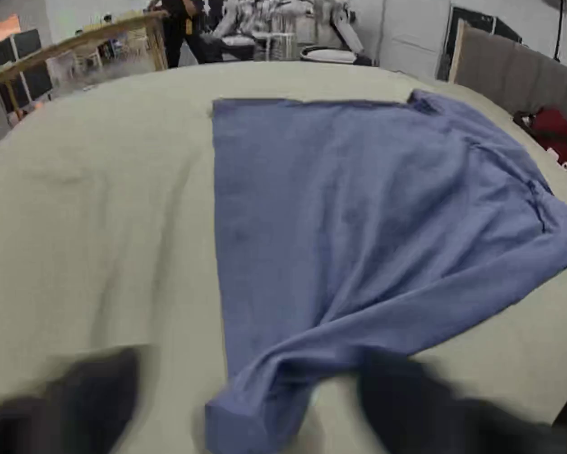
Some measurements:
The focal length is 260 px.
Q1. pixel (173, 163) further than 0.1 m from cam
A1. Yes.

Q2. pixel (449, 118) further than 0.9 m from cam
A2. No.

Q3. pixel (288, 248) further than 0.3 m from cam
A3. No.

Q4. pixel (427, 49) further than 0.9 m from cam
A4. Yes.

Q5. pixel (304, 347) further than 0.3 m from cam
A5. No.

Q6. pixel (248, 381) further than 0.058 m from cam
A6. Yes.

